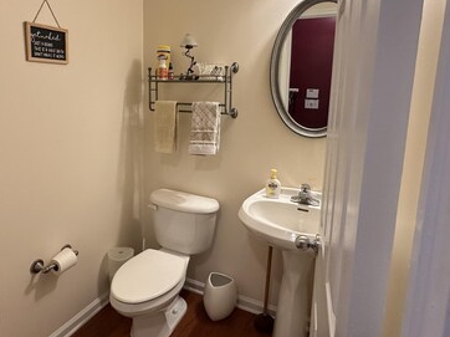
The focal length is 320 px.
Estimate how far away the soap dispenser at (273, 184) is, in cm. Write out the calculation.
Edges: (276, 169), (268, 196)
Physical span: about 16.1 cm
Span in pixels = sqrt((276 - 268)^2 + (196 - 169)^2) = 28 px
Distance from the camera = focal length * physical span / span in pixels = 320 * 16.1 / 28 = 184.0 cm
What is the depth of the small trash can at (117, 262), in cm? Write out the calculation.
Edges: (134, 250), (108, 279)
Physical span: about 25.4 cm
Span in pixels = sqrt((134 - 108)^2 + (279 - 250)^2) = 39 px
Distance from the camera = focal length * physical span / span in pixels = 320 * 25.4 / 39 = 208.4 cm
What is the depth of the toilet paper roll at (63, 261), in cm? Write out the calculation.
Edges: (52, 271), (77, 251)
Physical span: about 16.6 cm
Span in pixels = sqrt((77 - 52)^2 + (271 - 251)^2) = 32 px
Distance from the camera = focal length * physical span / span in pixels = 320 * 16.6 / 32 = 166.0 cm
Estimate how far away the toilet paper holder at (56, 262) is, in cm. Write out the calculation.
Edges: (31, 274), (78, 251)
Physical span: about 26.5 cm
Span in pixels = sqrt((78 - 31)^2 + (274 - 251)^2) = 52 px
Distance from the camera = focal length * physical span / span in pixels = 320 * 26.5 / 52 = 163.1 cm
